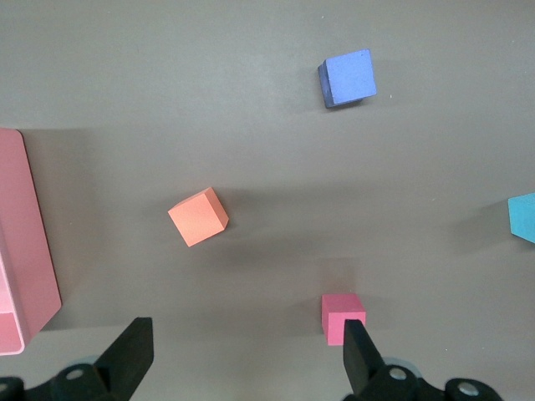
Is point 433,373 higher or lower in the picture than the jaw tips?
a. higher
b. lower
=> b. lower
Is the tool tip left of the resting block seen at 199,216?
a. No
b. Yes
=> a. No
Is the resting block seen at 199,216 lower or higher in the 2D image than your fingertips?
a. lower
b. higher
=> b. higher
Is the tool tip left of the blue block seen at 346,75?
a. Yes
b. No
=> a. Yes
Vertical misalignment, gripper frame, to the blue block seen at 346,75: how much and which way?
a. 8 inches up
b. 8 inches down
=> a. 8 inches up
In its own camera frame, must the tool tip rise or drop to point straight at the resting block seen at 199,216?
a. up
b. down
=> a. up
